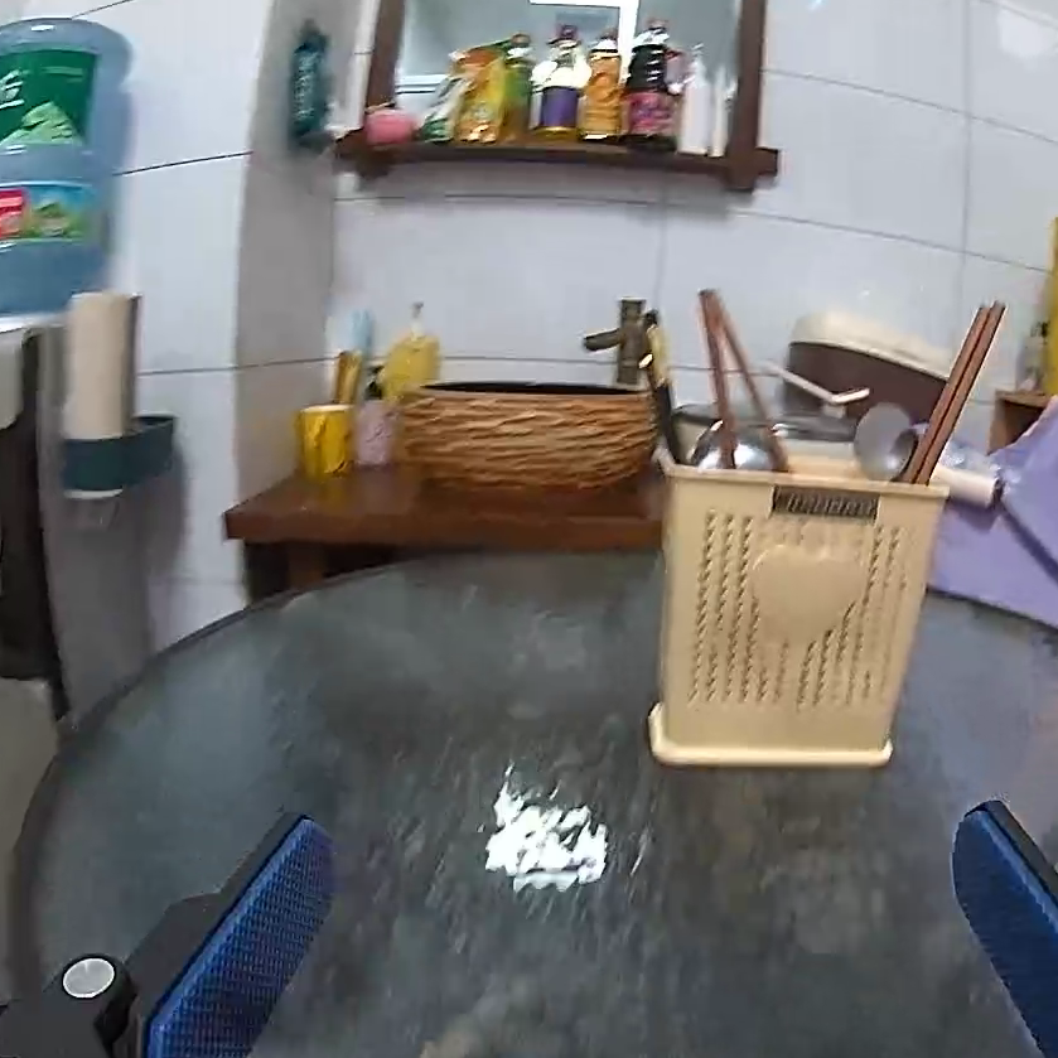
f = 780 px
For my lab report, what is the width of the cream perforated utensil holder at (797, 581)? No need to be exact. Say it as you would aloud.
thirteen centimetres

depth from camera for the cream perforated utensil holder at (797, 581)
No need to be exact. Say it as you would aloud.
thirty-eight centimetres

